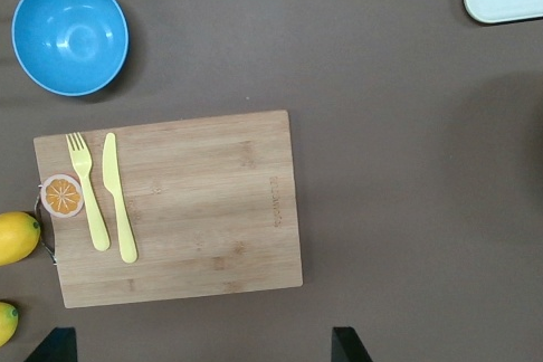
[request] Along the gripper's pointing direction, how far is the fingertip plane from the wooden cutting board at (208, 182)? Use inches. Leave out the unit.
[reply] 16.0
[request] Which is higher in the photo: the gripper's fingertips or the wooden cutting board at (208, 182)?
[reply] the wooden cutting board at (208, 182)
